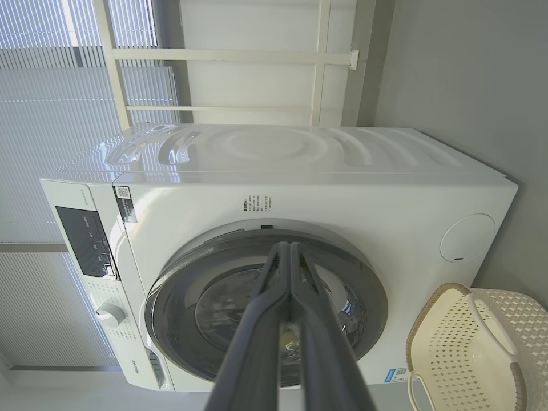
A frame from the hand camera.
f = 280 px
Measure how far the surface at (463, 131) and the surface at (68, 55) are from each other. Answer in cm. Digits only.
140.4

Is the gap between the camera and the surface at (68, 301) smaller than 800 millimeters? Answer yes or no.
no

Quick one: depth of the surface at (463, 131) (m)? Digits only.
0.612

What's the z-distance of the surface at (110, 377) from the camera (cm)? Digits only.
199.1

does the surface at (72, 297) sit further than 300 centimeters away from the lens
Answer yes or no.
no

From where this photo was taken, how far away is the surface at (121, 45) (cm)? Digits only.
106.0

